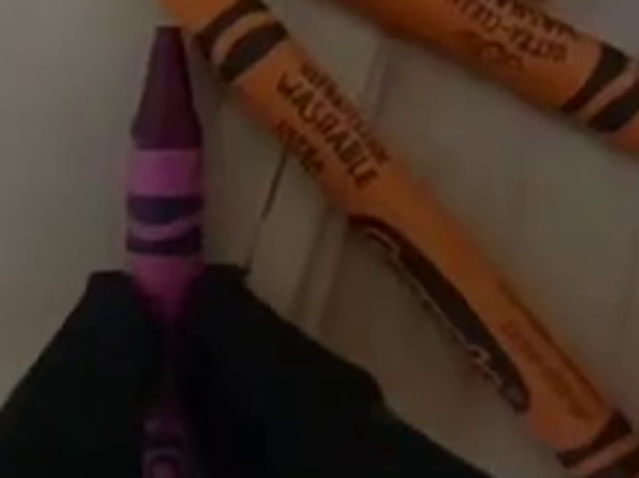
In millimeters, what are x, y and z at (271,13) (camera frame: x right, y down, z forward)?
(-5, -24, 104)

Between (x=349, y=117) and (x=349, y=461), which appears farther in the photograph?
(x=349, y=117)

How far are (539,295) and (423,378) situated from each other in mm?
16

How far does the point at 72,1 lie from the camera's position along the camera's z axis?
0.341 feet

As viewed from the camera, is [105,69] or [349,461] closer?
[349,461]

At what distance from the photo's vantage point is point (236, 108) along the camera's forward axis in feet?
0.357

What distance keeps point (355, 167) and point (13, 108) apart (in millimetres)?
39

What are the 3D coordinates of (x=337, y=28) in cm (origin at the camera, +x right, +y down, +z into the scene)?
(0.2, -2.4, 11.0)

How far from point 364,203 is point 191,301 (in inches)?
0.88

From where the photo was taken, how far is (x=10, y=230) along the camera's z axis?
107 mm

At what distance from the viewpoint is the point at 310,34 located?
4.30 inches

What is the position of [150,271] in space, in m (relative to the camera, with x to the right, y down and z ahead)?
(-0.018, 0.004, 0.102)

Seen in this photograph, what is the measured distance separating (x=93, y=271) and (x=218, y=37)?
1.21 inches

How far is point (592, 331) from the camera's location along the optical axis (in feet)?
0.397

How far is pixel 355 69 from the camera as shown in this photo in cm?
11.1

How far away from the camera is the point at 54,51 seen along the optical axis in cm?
10.4

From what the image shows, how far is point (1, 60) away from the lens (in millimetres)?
104

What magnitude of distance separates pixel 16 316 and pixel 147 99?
1.19 inches

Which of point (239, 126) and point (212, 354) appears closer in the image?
point (212, 354)

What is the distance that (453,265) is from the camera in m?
0.110

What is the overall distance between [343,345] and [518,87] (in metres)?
0.035
